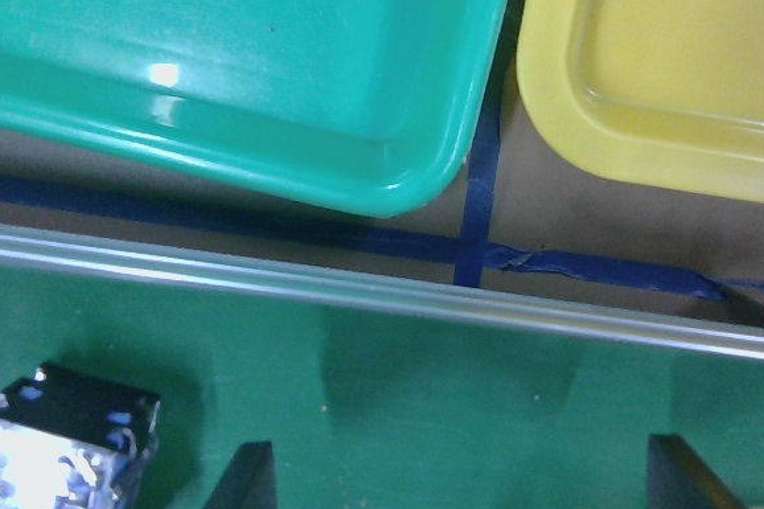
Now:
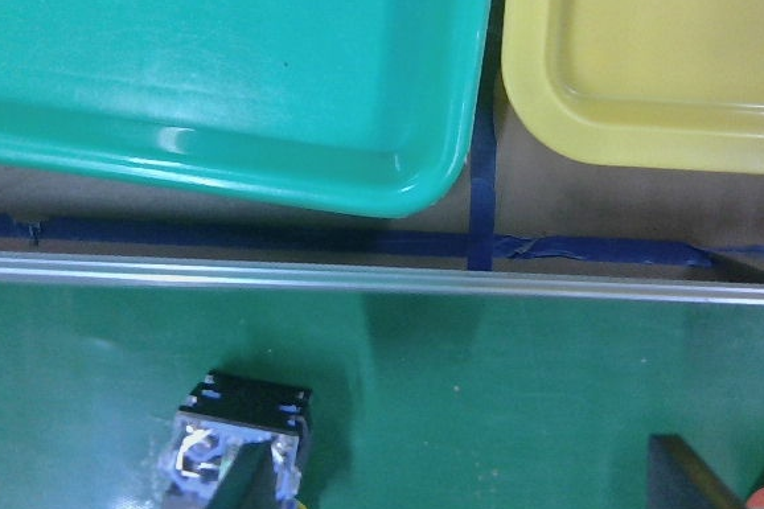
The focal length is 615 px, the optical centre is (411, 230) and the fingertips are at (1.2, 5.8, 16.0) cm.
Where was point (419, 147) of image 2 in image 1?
[413, 139]
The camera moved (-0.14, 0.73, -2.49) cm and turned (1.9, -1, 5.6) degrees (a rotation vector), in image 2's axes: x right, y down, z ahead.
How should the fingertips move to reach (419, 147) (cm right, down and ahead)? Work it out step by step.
In image 1: (413, 139)
Lens distortion: small
Corrected for the turn = (413, 139) rotated by (-1.9, 1, -5.6) degrees = (416, 159)
Parallax in y = 159 - 147 = 12 px
Pixels from centre = 159 - 230 = -71 px
Depth = (focal length * move down - pixels from centre * move ahead) / parallax = (615 * 0.73 - (-71) * (-2.49)) / 12 = (448.95 - 176.79) / 12 = 272.16 / 12 = 22.7 cm
Right of the camera = (x - centre x) * depth / focal length = (419 - 411) * 22.7 / 615 = 0.3 cm
Down from the camera = (y - centre y) * depth / focal length = (147 - 230) * 22.7 / 615 = -3.1 cm
From the fingertips = (right, down, depth) - fingertips = (0.3, -3.1, 22.7) - (1.2, 5.8, 16.0) = (-0.9, -8.9, 6.7) cm
If I closed now, would that point be between the fingertips? no
